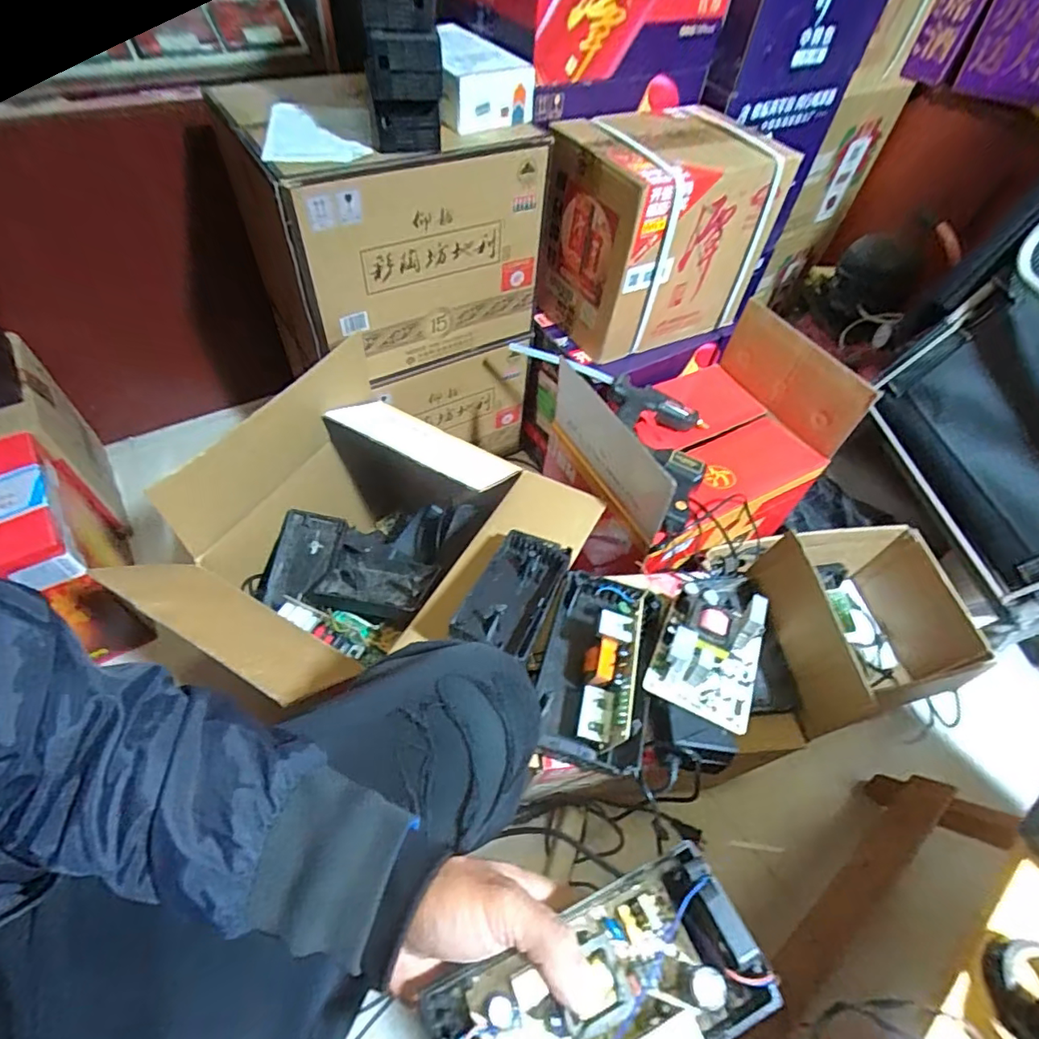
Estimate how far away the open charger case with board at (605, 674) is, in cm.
62.8
